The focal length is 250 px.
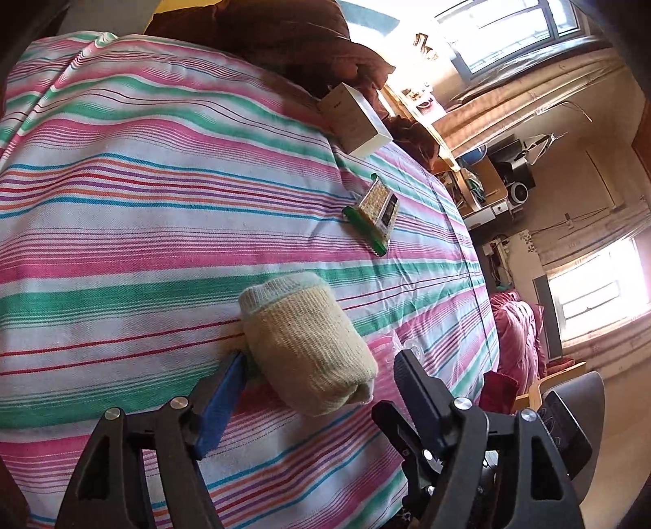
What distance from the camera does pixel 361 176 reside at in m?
0.278

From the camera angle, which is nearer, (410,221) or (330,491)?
(330,491)

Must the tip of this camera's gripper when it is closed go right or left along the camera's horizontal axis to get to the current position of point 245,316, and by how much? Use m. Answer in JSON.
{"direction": "left", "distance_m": 0.034}

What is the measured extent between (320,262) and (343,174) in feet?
0.414

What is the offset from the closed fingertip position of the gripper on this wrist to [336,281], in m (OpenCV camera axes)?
(0.012, -0.037, 0.052)

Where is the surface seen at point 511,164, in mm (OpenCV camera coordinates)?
(1792, -1127, 1624)

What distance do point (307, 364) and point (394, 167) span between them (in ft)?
1.209

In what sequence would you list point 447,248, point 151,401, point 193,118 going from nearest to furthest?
point 151,401 < point 193,118 < point 447,248

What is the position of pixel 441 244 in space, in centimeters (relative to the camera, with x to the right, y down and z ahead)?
(20.8, -6.8, 38.9)

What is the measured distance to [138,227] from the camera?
9.8 cm

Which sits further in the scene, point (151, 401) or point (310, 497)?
point (310, 497)

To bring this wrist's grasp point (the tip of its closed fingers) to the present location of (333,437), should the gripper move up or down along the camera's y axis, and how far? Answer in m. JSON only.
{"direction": "down", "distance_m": 0.056}

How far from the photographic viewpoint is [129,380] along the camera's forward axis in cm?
7.5

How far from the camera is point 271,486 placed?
0.309 feet

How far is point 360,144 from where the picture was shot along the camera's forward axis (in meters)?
0.259

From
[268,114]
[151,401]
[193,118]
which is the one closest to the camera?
[151,401]

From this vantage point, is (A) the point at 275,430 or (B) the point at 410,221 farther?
(B) the point at 410,221

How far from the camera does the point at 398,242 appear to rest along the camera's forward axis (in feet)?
0.905

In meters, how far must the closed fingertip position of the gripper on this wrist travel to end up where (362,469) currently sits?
0.093

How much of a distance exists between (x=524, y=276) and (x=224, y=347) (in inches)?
112.01

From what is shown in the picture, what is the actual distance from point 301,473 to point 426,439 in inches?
2.99

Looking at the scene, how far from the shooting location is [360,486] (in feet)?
0.412

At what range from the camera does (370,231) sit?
0.222m

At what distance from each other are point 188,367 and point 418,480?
0.131 m

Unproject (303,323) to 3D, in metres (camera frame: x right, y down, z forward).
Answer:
(-0.007, 0.017, 0.109)

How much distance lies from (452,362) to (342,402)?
0.708 ft

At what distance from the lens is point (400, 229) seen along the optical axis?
0.293 metres
